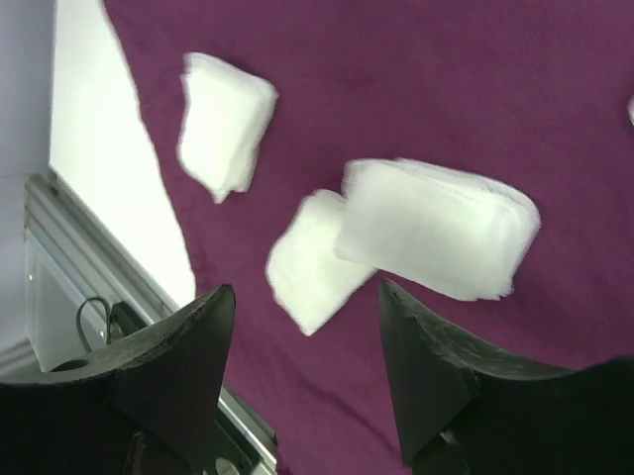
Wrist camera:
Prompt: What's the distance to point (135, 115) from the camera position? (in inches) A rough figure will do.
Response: 11

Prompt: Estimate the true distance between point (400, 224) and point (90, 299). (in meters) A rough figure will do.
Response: 0.37

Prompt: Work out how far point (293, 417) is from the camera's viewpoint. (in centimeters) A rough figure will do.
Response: 26

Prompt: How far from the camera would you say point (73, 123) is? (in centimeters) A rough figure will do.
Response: 34

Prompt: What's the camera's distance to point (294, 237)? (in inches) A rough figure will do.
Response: 8

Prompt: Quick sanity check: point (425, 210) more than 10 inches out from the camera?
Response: no

